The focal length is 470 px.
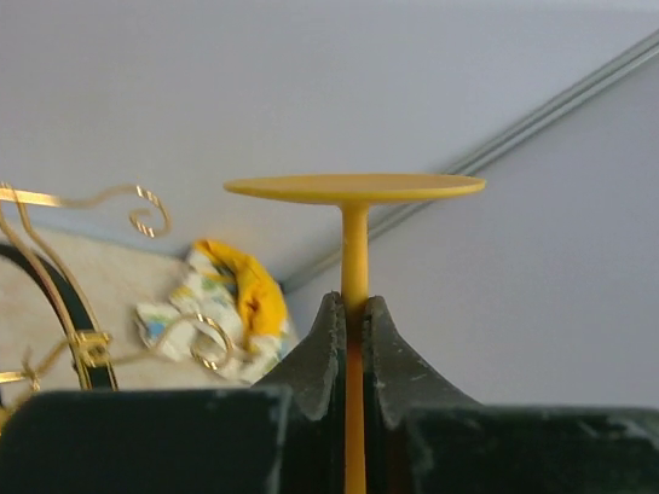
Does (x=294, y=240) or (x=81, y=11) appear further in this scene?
(x=294, y=240)

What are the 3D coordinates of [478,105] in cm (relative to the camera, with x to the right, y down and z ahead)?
(25.2, -23.9, 78.4)

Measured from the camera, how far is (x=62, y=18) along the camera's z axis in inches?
17.61

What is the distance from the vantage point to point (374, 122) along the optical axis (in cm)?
73.2

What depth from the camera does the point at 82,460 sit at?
32mm

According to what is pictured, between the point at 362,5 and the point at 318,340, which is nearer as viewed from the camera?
the point at 318,340

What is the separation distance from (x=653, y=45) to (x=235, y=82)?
72.4 centimetres

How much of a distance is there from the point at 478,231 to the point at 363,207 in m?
0.803

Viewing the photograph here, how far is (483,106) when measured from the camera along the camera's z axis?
793 millimetres

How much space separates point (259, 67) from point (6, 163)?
1.031ft

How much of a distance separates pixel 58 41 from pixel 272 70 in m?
0.224

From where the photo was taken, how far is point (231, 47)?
53.3cm

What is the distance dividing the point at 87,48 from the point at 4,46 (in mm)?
68

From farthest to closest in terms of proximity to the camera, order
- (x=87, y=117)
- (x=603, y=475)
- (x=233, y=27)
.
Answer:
1. (x=87, y=117)
2. (x=233, y=27)
3. (x=603, y=475)

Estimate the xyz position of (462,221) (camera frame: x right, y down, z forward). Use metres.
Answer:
(0.259, -0.049, 0.906)

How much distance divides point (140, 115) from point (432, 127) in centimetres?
45.9

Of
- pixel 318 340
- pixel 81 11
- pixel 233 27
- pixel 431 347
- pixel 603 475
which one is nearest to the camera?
pixel 603 475

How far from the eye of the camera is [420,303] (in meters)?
0.912

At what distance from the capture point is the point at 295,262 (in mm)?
1035

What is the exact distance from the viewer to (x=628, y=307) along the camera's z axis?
2.388 ft

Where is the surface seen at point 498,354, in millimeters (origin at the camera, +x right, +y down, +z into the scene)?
(298, 189, 814)

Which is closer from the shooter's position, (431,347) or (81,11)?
(81,11)

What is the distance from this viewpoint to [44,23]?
1.465ft
